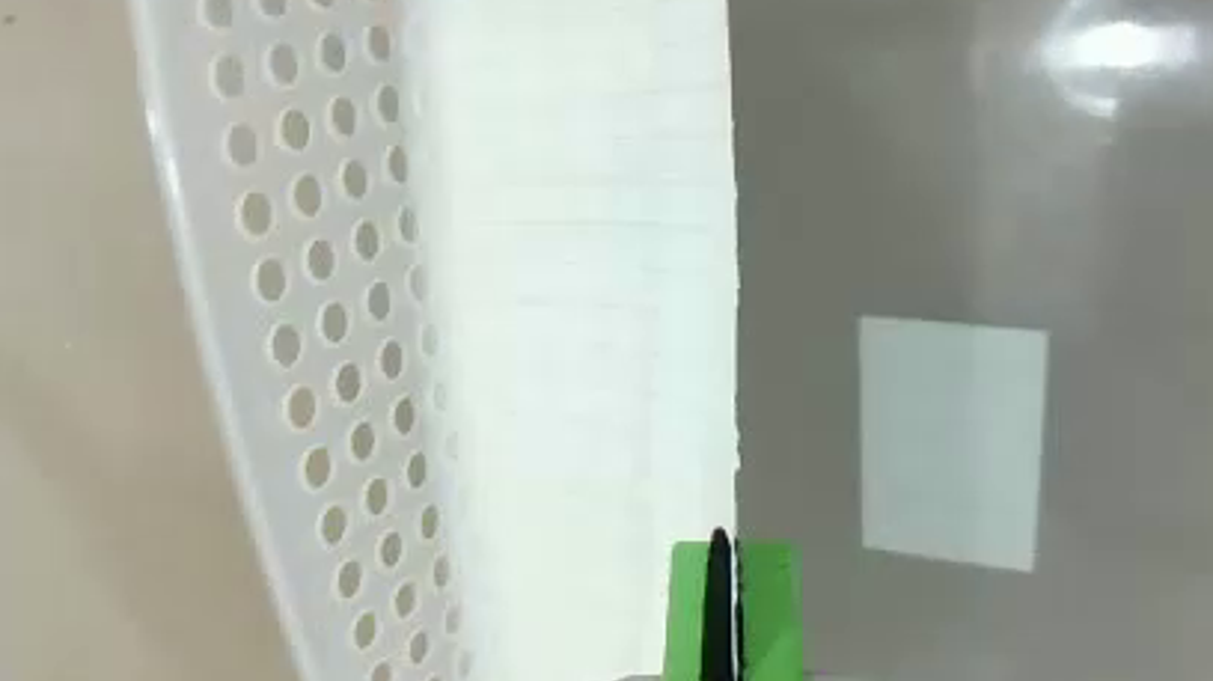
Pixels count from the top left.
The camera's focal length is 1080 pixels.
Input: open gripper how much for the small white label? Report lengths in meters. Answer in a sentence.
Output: The breadth of the small white label is about 0.036 metres.
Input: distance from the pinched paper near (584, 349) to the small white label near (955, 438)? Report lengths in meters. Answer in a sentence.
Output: The segment joining the pinched paper and the small white label has a length of 0.074 metres.
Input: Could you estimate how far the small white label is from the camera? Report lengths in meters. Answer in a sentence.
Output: The small white label appears at a camera distance of 0.200 metres.
